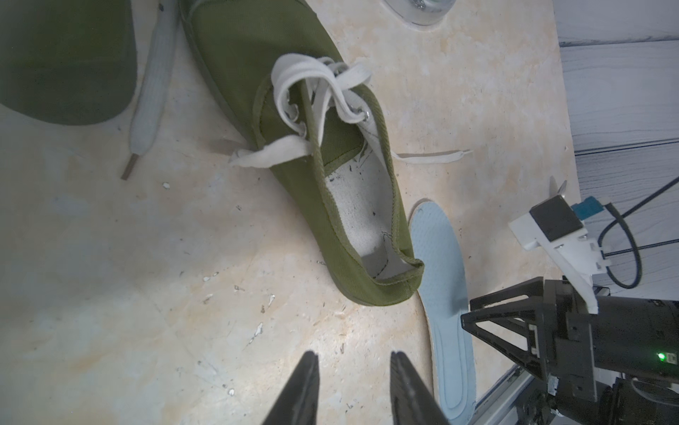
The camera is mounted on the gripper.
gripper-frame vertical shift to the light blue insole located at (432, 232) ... down: 4.4 cm
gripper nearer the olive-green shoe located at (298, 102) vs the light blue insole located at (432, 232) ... the olive-green shoe
